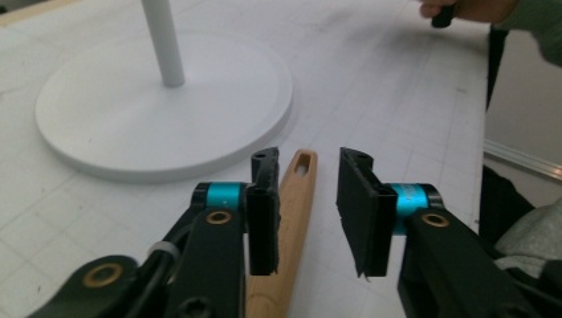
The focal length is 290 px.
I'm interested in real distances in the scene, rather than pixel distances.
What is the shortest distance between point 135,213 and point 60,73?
16.8 cm

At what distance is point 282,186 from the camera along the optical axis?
178 millimetres

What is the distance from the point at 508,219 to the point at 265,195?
341 millimetres

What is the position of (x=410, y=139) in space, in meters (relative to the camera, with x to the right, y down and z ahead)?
(0.106, -0.016, 0.235)

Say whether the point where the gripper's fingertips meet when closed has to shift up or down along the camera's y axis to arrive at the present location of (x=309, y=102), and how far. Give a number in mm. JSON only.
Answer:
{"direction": "up", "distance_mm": 58}

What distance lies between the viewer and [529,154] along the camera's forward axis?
1082mm

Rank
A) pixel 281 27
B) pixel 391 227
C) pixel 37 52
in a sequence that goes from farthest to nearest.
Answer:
1. pixel 281 27
2. pixel 37 52
3. pixel 391 227

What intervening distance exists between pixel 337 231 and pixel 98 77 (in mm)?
238

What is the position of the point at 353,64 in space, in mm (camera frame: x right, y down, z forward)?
(79, -103, 313)

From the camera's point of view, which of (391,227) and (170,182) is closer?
(391,227)

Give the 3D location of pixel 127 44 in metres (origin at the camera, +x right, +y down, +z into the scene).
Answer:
(-0.157, -0.117, 0.292)

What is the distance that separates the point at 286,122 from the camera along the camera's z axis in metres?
0.240

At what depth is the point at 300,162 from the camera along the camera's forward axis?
199 mm

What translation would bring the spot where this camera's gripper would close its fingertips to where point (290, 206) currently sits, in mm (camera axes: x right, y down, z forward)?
(-4, 19, 50)

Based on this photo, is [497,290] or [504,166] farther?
[504,166]

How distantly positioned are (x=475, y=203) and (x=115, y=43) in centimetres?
35.1

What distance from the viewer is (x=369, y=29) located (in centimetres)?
37.6

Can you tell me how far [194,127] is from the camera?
0.215 m

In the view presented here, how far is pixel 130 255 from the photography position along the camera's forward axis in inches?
6.18

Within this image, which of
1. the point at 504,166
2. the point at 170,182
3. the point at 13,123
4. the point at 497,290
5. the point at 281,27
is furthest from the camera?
the point at 504,166

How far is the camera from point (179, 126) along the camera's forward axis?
0.215m

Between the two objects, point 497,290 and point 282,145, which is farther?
point 282,145

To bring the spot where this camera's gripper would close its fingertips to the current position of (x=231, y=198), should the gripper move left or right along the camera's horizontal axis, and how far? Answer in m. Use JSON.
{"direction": "left", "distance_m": 0.024}

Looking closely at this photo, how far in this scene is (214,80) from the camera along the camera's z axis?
259mm

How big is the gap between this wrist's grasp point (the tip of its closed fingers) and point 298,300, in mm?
72

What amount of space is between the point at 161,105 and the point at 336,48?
0.211 metres

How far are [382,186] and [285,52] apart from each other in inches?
10.82
